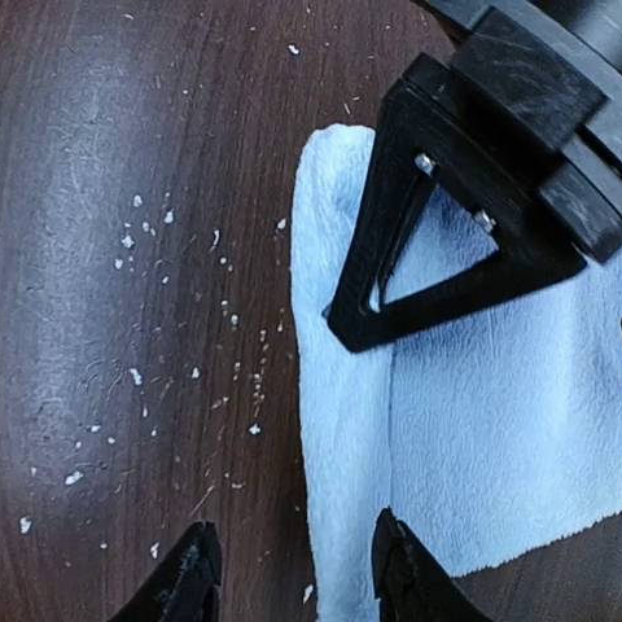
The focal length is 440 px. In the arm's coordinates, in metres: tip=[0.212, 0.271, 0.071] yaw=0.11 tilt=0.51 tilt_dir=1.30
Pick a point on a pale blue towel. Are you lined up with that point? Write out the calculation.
Pale blue towel: at (493, 390)
Going straight down, the gripper lands at: (263, 468)
Offset right in the image ~ 0.090 m
Offset up in the image ~ 0.023 m
Image right, in the arm's axes = (cos(yaw), sin(yaw)) = (cos(0.11), sin(0.11)) = (0.994, 0.110)
Image up, in the arm's axes = (-sin(yaw), cos(yaw)) = (-0.110, 0.994)
Move = offset right * image right + offset up * image up = 0.090 * (0.994, 0.110) + 0.023 * (-0.110, 0.994) = (0.087, 0.033) m
Goal = tip + move = (0.212, 0.271) + (0.087, 0.033) = (0.299, 0.304) m
Length of the move = sqrt(0.087**2 + 0.033**2) = 0.093 m
Lined up (within 0.02 m)? 0.093 >= 0.02, so no
